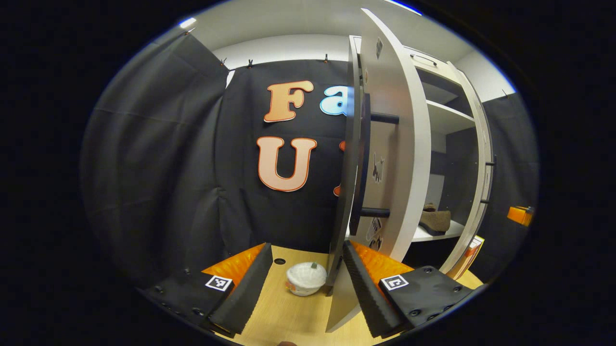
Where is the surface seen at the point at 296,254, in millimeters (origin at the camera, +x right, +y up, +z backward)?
(-56, -479, -716)

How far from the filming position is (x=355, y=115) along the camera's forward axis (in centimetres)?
31.7

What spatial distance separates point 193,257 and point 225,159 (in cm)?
65.0

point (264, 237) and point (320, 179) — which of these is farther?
point (264, 237)

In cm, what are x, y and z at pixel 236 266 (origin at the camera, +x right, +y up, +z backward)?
(-5.3, -7.7, -8.7)

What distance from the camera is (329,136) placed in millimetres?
728

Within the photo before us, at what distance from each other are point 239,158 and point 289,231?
21.66 inches

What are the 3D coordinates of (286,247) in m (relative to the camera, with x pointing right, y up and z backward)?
(-0.129, -0.499, -0.843)

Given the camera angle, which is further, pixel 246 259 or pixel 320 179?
pixel 320 179

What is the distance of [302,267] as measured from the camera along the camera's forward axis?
16.04 inches

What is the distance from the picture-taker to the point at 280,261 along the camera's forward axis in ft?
2.132

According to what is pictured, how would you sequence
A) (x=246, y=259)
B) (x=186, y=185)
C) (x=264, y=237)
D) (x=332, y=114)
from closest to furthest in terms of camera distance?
(x=246, y=259) → (x=186, y=185) → (x=332, y=114) → (x=264, y=237)

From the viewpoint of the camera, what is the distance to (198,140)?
63.9cm

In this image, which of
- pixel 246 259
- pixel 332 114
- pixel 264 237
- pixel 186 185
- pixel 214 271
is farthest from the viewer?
pixel 264 237

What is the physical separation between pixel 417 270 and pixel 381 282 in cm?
2.7

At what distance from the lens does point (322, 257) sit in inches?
27.20

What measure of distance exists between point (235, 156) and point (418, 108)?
34.24 inches

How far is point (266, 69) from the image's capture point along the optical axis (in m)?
0.823

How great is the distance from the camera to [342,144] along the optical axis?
709 mm

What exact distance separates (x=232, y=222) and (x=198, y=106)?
781 mm

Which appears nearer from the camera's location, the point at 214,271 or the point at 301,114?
the point at 214,271

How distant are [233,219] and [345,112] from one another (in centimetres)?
92.5

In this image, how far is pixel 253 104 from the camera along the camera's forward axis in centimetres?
81.0
